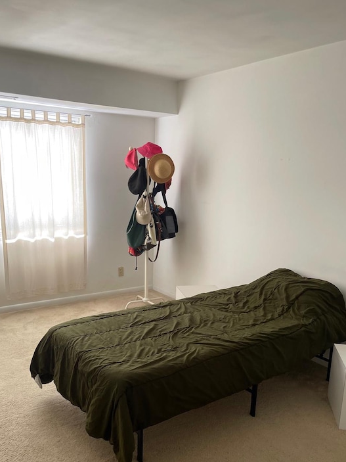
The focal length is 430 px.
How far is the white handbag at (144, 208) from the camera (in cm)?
431.6
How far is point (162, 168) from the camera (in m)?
4.270
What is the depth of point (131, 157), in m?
4.398
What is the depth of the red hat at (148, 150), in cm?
429.3
